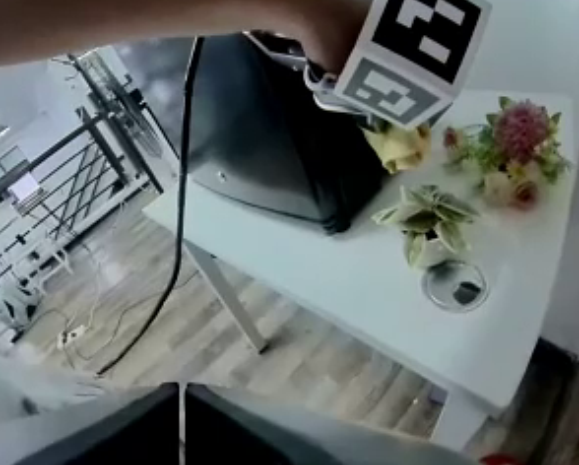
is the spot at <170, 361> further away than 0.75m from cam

Yes

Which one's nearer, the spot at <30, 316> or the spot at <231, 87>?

The spot at <231, 87>

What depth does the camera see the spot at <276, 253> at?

0.422m

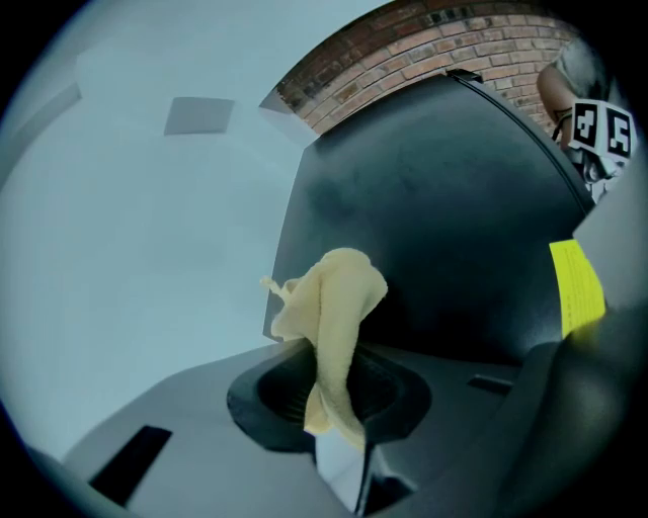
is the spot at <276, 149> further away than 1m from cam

No

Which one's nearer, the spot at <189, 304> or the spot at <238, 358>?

The spot at <238, 358>

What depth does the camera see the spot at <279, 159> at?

0.593m

